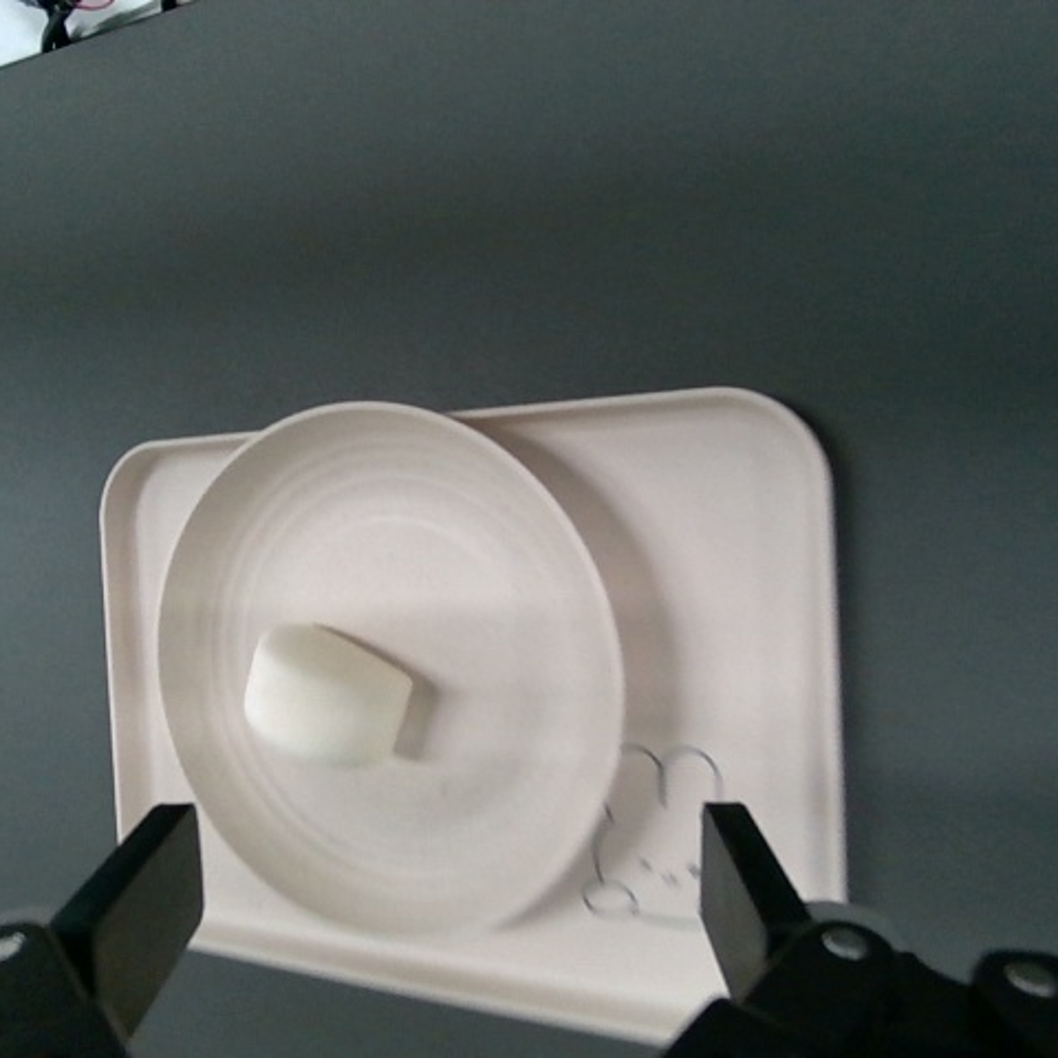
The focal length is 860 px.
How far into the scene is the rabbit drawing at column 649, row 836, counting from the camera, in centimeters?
29.4 cm.
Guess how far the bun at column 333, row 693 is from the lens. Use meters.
0.325 m.
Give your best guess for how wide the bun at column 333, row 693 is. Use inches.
2.4 in.
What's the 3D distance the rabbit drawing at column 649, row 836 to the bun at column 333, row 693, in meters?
0.126 m.
